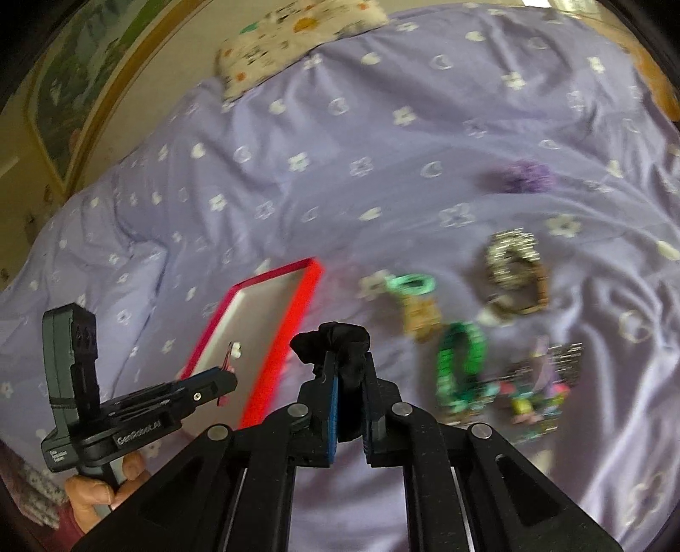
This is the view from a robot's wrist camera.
Q1. nearer the camera? the point at (259,138) or the point at (414,332)
A1. the point at (414,332)

Q2. Range to the point at (137,333)? Roughly is fine.
A2. 607 millimeters

Q3. ok so the point at (200,109) and the point at (517,347), which one is further away from the camera in this shot
A3. the point at (200,109)

Q4. I'd like the distance from the camera to the point at (305,400). Roughly is fine.
A4. 83 millimeters

Q5. What depth does the camera see the point at (463,396) at? Roughly is fine.
A5. 165 millimeters

Q6. How far is the point at (259,138) from the point at (200,109)? Roughly is fine.
A6. 224 millimeters

